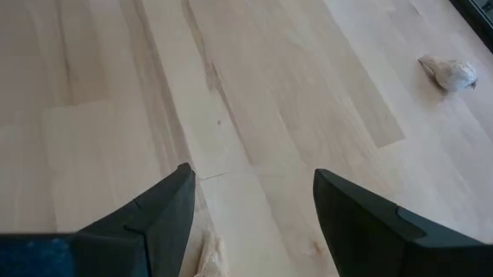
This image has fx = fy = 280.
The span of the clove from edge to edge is 1.5 inches.
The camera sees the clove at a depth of 13.5 inches.
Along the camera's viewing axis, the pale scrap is 7.3 inches out.
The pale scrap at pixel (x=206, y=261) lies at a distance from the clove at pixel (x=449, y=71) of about 14.4 inches.
